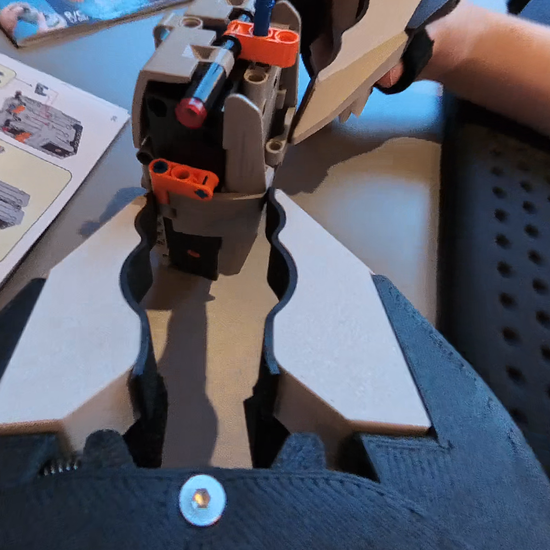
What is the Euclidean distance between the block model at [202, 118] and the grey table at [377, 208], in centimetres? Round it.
19 centimetres or so.
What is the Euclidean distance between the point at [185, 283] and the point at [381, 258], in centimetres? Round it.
13 centimetres or so.
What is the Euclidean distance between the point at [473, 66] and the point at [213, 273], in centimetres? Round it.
24 centimetres or so.
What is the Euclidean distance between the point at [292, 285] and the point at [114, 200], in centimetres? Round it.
14 centimetres or so.
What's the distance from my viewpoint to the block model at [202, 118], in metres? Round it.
Approximately 0.09 metres.
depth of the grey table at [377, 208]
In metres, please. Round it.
Close to 0.27 metres.
